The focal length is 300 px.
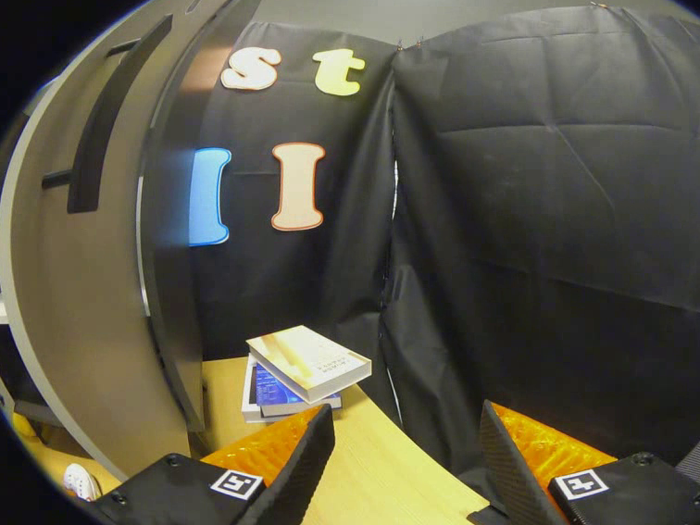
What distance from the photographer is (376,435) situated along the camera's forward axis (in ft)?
1.59

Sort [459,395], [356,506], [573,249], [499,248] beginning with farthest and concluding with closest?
[459,395], [499,248], [573,249], [356,506]

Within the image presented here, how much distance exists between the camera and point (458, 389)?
78.7cm

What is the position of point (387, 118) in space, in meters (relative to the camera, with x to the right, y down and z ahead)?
(0.106, -0.578, 0.926)

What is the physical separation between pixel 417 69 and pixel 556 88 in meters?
0.54

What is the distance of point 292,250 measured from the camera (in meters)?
0.84

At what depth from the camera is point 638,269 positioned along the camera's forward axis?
332 millimetres

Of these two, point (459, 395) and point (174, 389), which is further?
point (459, 395)

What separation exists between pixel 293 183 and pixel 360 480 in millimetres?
819

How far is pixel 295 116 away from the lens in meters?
0.80

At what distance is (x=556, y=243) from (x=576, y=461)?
1.789ft

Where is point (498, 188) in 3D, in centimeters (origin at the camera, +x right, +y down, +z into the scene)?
(32.0, -19.5, 57.5)

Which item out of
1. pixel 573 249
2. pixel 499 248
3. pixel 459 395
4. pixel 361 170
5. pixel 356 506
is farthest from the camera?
pixel 361 170

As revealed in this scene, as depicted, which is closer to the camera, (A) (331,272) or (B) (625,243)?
(B) (625,243)

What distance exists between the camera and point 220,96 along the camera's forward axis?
0.68m

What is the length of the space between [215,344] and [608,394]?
0.99m

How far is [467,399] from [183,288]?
0.82 m

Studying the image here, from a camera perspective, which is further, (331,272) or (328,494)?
(331,272)

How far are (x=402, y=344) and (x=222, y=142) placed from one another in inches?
35.16

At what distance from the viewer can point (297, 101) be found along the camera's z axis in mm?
794

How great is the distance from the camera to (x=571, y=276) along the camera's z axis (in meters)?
0.45

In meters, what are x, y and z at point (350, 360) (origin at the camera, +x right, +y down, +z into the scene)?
(-0.005, 0.233, 0.590)

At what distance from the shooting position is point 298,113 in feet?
2.62
